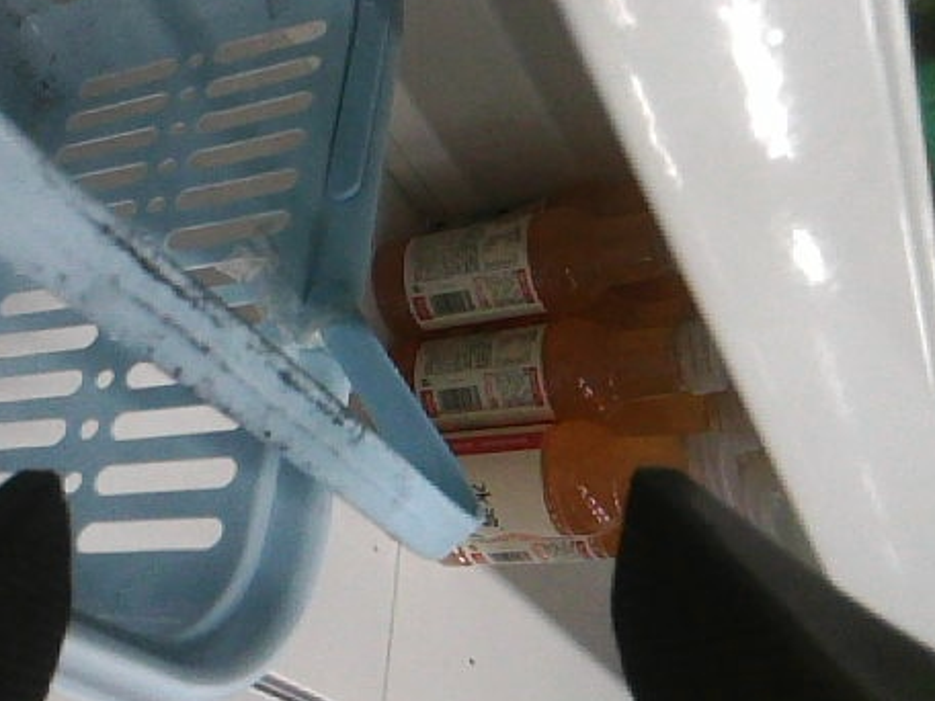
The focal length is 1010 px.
How far forward, along the gripper's axis, is the basket @ 56,91 from the tips of the jaws?
(a) 31 cm
(b) 19 cm
(a) 31 cm
Is the gripper more to the left than the basket @ 56,91 is?
(a) No
(b) Yes
(a) No
